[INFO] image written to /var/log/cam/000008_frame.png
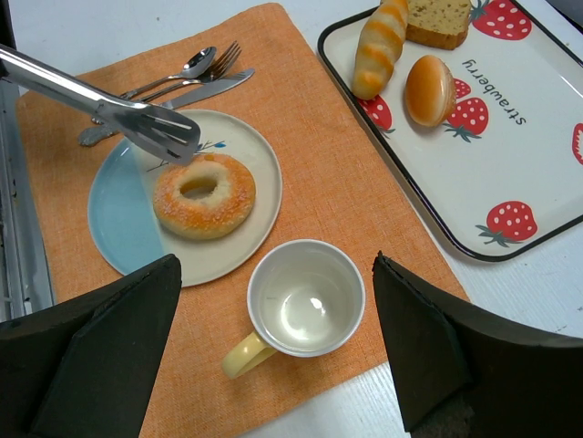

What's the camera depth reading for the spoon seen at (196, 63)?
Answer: 44.1cm
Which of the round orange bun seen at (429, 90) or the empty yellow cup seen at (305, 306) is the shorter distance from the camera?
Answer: the empty yellow cup
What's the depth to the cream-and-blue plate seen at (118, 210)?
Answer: 37.9cm
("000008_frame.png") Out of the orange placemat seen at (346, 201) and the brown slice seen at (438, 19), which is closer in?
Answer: the orange placemat
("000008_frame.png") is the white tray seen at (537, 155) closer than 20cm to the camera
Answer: no
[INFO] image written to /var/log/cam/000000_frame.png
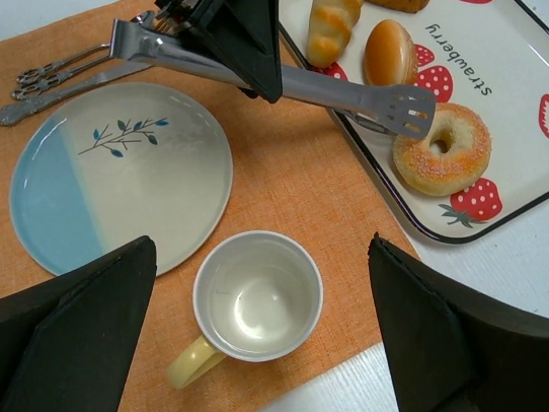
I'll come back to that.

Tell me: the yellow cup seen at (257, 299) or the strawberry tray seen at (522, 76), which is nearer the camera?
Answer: the yellow cup
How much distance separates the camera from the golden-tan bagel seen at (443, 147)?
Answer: 38.5cm
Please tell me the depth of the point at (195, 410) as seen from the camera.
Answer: 30.9cm
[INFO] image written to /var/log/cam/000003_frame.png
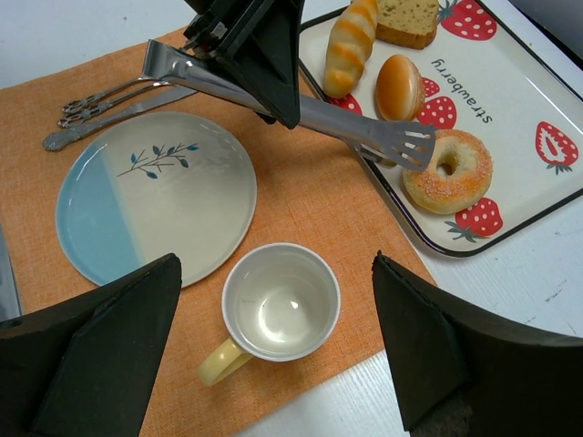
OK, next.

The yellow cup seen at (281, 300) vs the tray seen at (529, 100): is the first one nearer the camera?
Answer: yes
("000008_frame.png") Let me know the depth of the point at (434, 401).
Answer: 8.7cm
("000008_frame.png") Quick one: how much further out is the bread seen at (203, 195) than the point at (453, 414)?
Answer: 28.7cm
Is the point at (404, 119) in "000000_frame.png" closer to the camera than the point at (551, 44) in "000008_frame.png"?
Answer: yes
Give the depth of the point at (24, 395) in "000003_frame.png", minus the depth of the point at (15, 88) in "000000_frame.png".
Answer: -35.6cm
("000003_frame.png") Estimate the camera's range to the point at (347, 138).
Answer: 32.7cm
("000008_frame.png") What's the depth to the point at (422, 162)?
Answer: 39.1cm
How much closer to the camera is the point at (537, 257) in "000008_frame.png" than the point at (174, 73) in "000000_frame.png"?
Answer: 8.0cm
